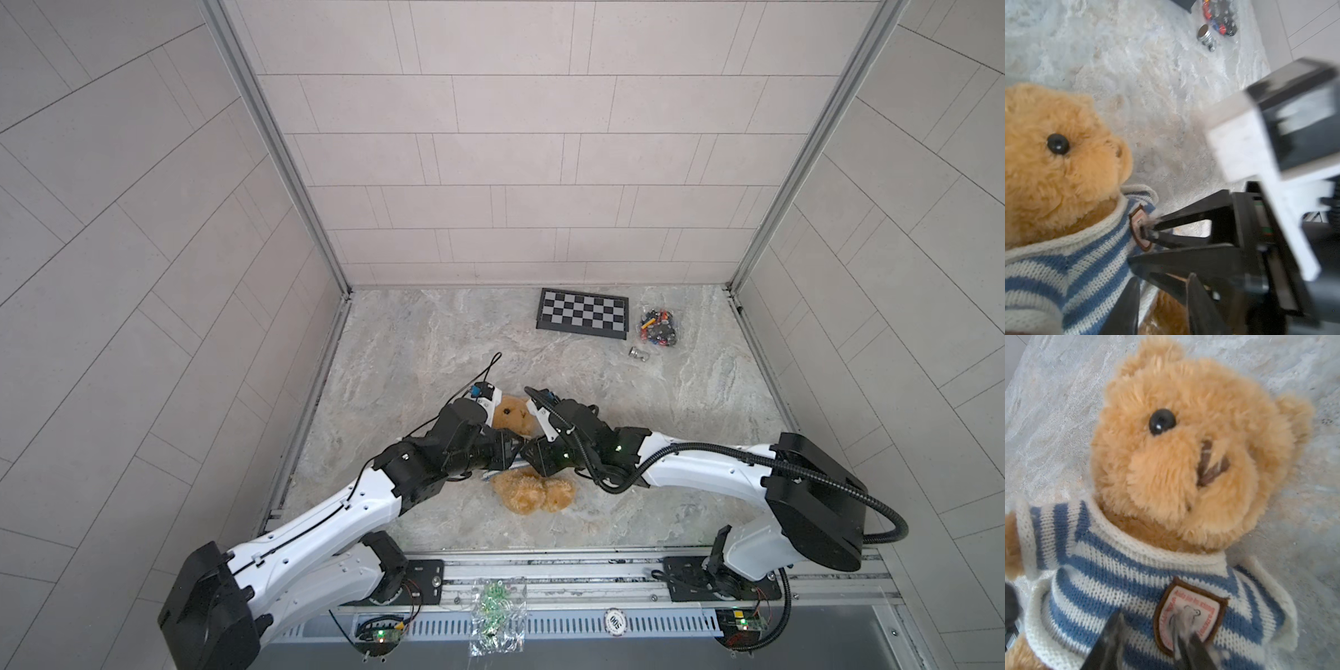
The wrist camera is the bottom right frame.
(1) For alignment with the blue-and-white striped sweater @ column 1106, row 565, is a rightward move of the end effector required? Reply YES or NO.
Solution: NO
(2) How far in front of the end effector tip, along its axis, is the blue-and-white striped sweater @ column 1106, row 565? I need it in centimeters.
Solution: The blue-and-white striped sweater @ column 1106, row 565: 1.4 centimeters.
